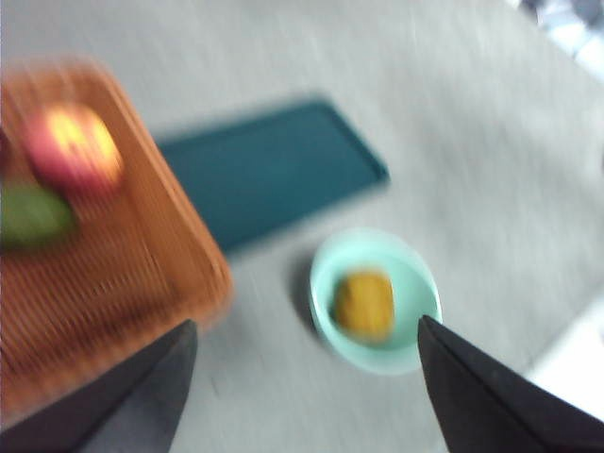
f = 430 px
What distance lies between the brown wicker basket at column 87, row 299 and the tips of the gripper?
29.0 centimeters
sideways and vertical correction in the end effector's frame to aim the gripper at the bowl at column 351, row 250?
4.0 centimeters to the right, then 9.7 centimeters down
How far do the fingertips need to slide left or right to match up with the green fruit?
20.6 centimeters to the left
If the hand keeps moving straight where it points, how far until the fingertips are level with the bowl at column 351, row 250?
27.8 centimeters
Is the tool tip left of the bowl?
yep
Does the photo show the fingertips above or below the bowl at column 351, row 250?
below
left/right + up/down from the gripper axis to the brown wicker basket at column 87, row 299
18.1 centimeters to the left, then 10.6 centimeters down
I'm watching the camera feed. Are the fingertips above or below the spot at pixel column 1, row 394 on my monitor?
above
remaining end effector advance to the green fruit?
20.4 centimeters
